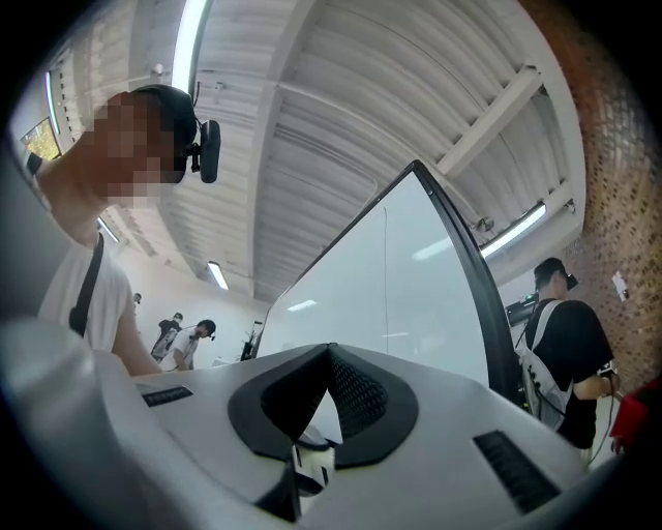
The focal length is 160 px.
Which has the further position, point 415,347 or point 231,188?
point 231,188

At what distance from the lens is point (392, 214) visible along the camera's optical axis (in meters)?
0.282

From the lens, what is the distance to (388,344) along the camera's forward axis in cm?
19.0

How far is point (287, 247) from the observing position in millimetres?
2565

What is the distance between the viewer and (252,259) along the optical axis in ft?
8.638

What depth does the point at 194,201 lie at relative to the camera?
185.1 cm

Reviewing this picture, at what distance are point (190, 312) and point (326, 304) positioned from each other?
4794 millimetres

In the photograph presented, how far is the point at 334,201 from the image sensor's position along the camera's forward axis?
1759 millimetres

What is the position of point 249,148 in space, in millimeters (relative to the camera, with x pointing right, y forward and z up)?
(-796, 1280, 1154)

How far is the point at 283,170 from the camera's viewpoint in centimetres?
148.7

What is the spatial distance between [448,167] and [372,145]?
29.50 inches

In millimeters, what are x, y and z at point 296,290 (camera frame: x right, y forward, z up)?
(-145, 692, -126)

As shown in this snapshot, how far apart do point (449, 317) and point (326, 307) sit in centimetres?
29.0

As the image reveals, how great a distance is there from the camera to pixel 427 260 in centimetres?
18.4

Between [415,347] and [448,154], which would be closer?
[415,347]

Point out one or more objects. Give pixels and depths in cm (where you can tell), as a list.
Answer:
- backpack [539,375]
- board [414,290]: 18.8 cm

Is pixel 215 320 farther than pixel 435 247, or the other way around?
pixel 215 320

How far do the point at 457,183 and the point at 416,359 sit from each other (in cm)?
196.9
